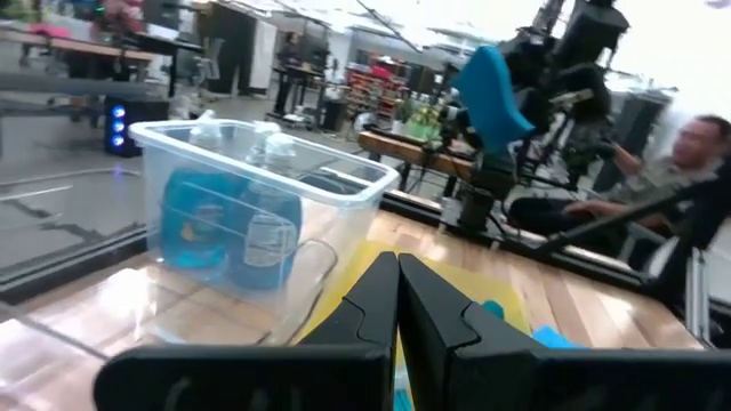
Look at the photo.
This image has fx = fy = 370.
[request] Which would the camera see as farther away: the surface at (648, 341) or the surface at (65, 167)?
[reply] the surface at (65, 167)
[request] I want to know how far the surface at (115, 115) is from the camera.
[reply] 285.0 centimetres
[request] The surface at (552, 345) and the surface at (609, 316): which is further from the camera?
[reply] the surface at (609, 316)
